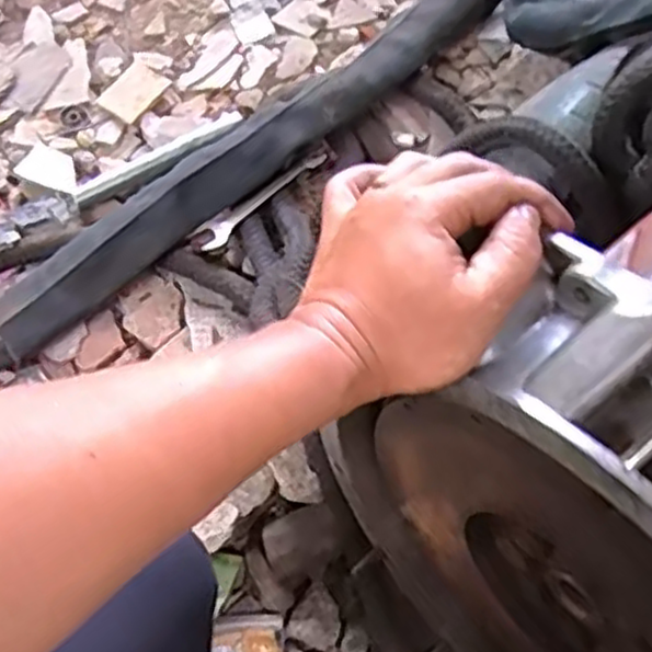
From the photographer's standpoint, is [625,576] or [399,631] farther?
[399,631]

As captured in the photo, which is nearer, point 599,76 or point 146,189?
point 599,76

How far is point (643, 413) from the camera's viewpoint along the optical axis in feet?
1.126

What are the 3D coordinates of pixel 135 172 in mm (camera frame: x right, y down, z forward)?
(-185, -149, 775)

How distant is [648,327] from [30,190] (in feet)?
2.070

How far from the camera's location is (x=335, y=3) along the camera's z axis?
2.866 feet

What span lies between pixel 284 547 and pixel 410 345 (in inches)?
15.45

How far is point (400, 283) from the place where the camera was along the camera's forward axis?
1.062 feet

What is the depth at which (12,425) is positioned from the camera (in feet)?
0.778

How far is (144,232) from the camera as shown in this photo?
2.384 feet

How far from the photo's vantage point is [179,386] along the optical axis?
0.279 m

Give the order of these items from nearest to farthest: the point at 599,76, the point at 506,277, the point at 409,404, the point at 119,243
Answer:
the point at 506,277, the point at 409,404, the point at 599,76, the point at 119,243

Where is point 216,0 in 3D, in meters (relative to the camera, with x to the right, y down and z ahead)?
(-0.121, -0.360, 0.875)

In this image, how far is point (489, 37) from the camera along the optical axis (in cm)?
85.3

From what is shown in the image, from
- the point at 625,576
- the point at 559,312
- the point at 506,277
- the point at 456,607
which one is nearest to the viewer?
the point at 506,277

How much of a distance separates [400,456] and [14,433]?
0.303m

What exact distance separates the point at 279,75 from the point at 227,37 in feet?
0.240

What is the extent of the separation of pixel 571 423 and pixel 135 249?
496 mm

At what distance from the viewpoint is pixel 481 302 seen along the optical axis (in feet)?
1.065

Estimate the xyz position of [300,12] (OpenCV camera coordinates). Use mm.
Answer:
(-27, -344, 874)

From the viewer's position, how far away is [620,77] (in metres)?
0.613

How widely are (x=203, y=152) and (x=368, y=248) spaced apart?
44.5cm

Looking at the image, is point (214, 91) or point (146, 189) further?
point (214, 91)
